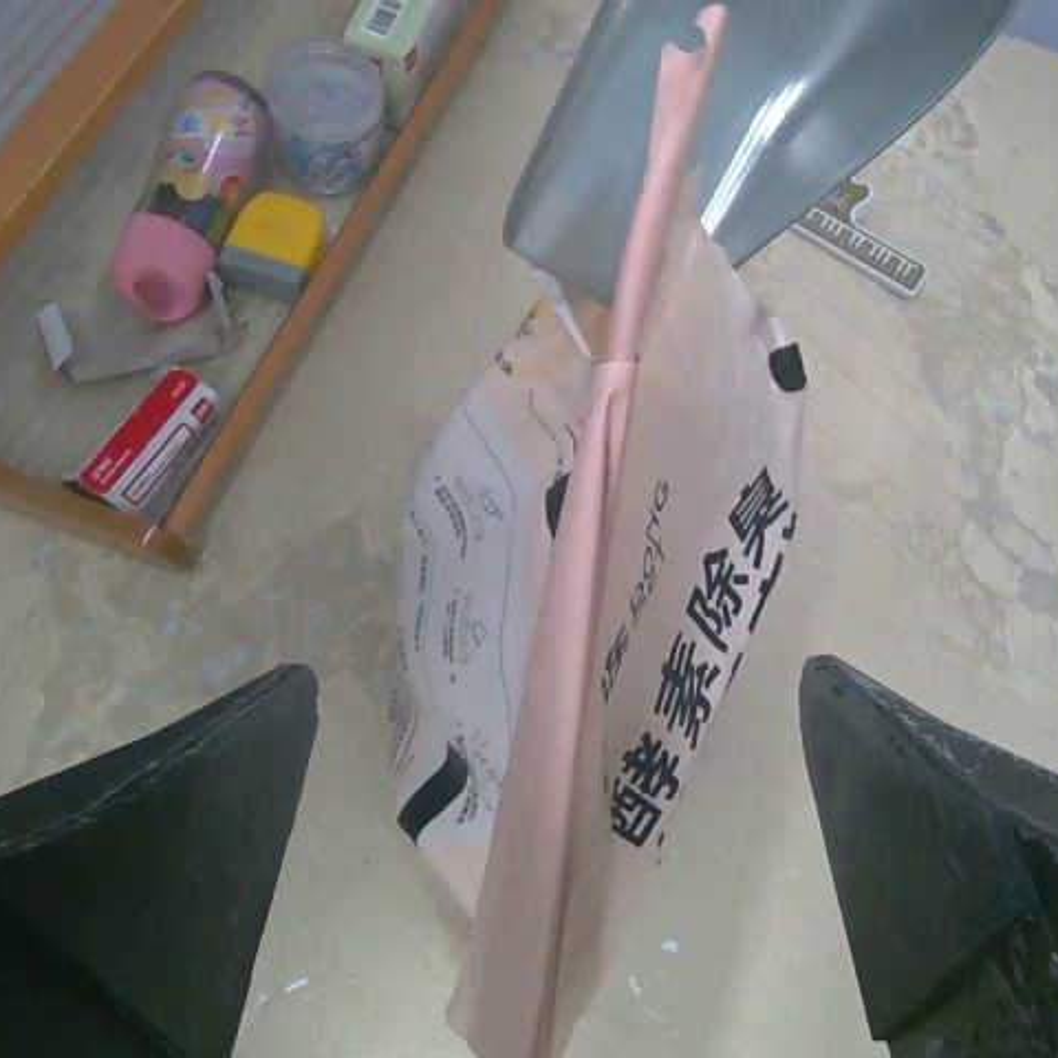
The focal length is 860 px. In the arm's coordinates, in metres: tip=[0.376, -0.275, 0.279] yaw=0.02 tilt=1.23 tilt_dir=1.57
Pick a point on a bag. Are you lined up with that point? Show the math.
Bag: pixel (602, 516)
Where the gripper would land if lowered straight down: (554, 680)
Offset right in the picture ≈ 0.007 m
Offset up in the picture ≈ 0.023 m
Picture right, in the arm's axes = (cos(yaw), sin(yaw)) = (cos(0.02), sin(0.02)) = (1.000, 0.020)
Picture up, in the arm's axes = (-sin(yaw), cos(yaw)) = (-0.020, 1.000)
Move = offset right × picture right + offset up × picture up = 0.007 × (1.000, 0.020) + 0.023 × (-0.020, 1.000) = (0.007, 0.023) m
Goal = tip + move = (0.376, -0.275) + (0.007, 0.023) = (0.383, -0.252) m
Length of the move = √(0.007² + 0.023²) = 0.024 m
Lined up (within 0.02 m)? 0.024 ≥ 0.02, so no
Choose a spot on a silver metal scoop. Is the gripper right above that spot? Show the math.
Silver metal scoop: pixel (823, 82)
Where the gripper would land if lowered straight down: (554, 680)
Offset right in the picture ≈ 0.061 m
Offset up in the picture ≈ 0.143 m
Picture right, in the arm's axes = (cos(yaw), sin(yaw)) = (cos(0.02), sin(0.02)) = (1.000, 0.020)
Picture up, in the arm's axes = (-sin(yaw), cos(yaw)) = (-0.020, 1.000)
Move = offset right × picture right + offset up × picture up = 0.061 × (1.000, 0.020) + 0.143 × (-0.020, 1.000) = (0.058, 0.144) m
Goal = tip + move = (0.376, -0.275) + (0.058, 0.144) = (0.434, -0.131) m
Length of the move = √(0.058² + 0.144²) = 0.155 m
Lined up (within 0.02 m)? 0.155 ≥ 0.02, so no
